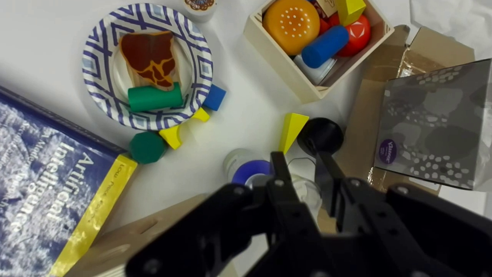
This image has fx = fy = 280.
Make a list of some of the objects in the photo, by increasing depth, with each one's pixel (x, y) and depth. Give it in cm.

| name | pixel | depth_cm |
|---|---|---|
| cardboard box | [108, 256] | 27.3 |
| grey tissue box | [435, 126] | 28.1 |
| blue textbook | [60, 181] | 31.4 |
| green cylinder block | [149, 98] | 33.7 |
| toy burger bun | [293, 24] | 34.3 |
| patterned paper plate | [107, 80] | 34.7 |
| yellow triangular block | [171, 135] | 34.9 |
| yellow triangular block | [200, 114] | 35.3 |
| wooden box | [254, 31] | 35.4 |
| toy burger bun | [359, 31] | 36.5 |
| yellow triangular block | [293, 123] | 38.0 |
| cardboard box | [430, 50] | 38.2 |

